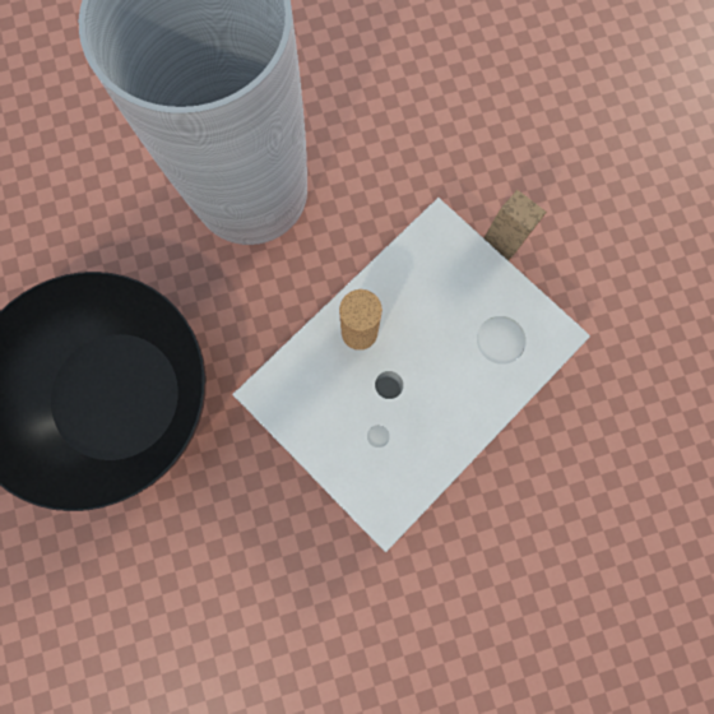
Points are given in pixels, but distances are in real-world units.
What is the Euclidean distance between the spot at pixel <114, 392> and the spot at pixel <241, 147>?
~190 mm

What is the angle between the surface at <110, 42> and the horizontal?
~90°

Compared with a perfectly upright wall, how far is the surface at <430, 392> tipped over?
~90°

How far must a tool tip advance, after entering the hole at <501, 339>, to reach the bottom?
~4 mm

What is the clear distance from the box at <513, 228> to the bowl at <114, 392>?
~190 mm

